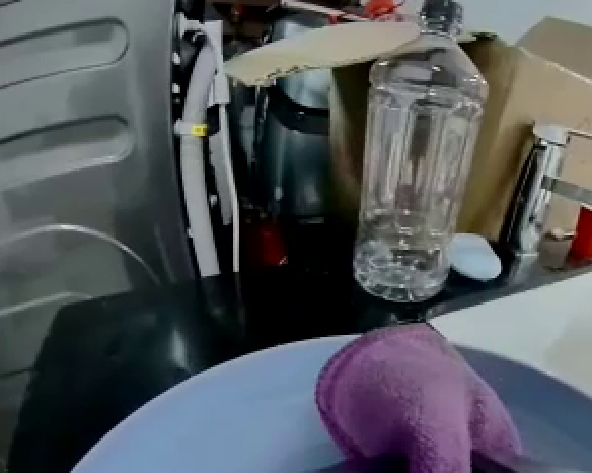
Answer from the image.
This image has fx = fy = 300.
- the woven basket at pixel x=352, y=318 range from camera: Not in the image
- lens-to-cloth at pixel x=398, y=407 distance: 8.2 centimeters
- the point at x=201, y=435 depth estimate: 11.3 centimeters
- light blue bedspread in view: No
